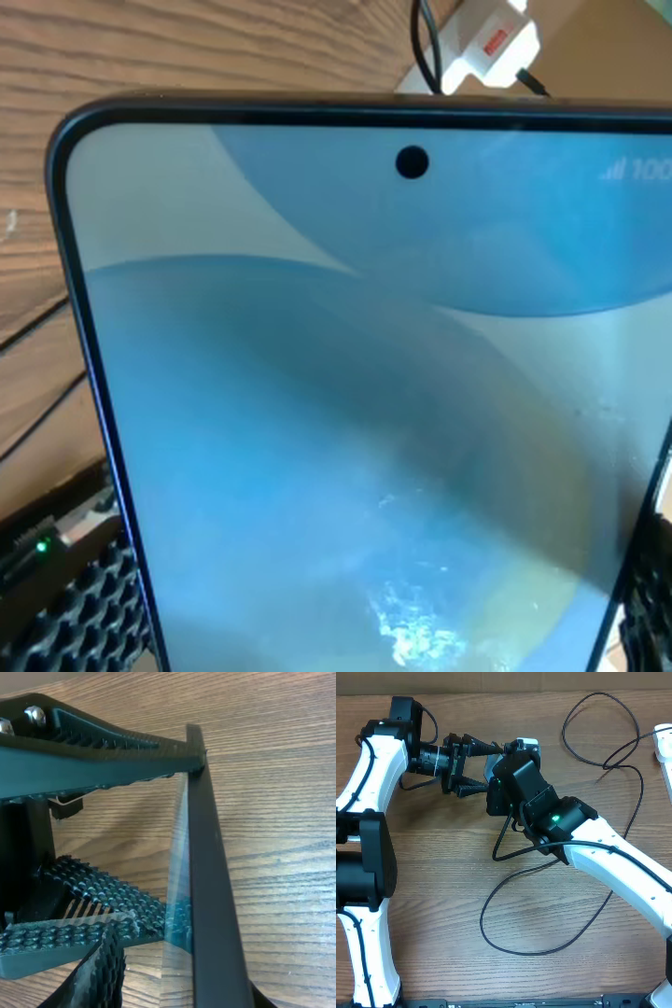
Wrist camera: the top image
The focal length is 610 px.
Compute the depth of the phone @ 402,411 in camera coordinates. Give it in millimeters. Answer: 76
How far above or below the gripper's pointing line is the phone @ 402,411 in the wrist camera image? Give it in millimeters. Answer: up 31
Left/right offset of the phone @ 402,411 with respect to the end effector? Give it in millimeters. Answer: right 5
